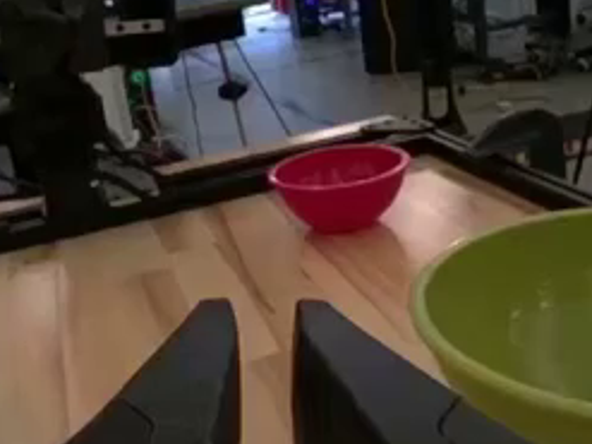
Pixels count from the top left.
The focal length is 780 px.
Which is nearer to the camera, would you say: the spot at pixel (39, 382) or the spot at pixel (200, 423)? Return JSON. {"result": "spot at pixel (200, 423)"}
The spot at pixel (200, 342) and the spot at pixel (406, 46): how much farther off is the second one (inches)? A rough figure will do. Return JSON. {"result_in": 187}
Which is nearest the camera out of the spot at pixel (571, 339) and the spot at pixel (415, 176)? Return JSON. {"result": "spot at pixel (571, 339)"}
